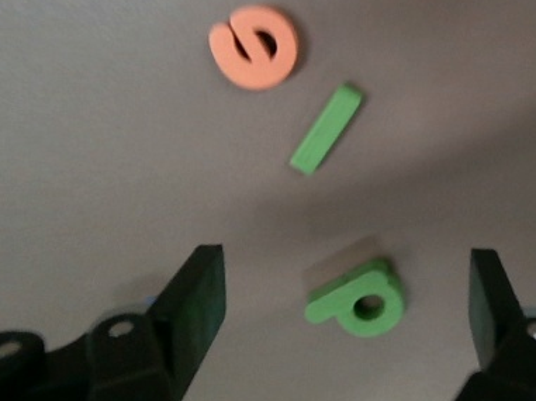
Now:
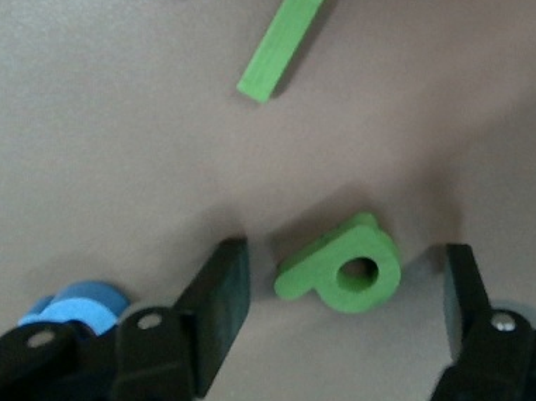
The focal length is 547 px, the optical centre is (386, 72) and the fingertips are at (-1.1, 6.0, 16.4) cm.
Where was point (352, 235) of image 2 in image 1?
[367, 277]
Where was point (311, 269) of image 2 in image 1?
[333, 301]
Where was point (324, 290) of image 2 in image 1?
[342, 318]
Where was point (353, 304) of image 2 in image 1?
[364, 331]
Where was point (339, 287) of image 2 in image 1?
[354, 316]
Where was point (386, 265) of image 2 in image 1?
[392, 302]
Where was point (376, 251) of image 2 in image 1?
[385, 290]
